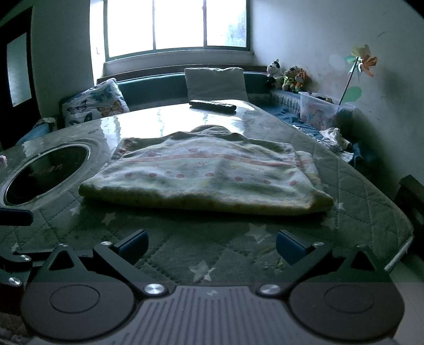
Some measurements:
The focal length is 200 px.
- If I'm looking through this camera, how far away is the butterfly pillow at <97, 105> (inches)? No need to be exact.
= 56
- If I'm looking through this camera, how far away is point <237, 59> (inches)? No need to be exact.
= 95
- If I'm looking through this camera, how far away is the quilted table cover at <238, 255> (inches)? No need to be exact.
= 7
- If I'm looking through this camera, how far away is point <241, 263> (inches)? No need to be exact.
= 6
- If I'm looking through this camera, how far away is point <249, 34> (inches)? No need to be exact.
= 90
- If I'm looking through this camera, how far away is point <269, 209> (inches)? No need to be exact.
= 8
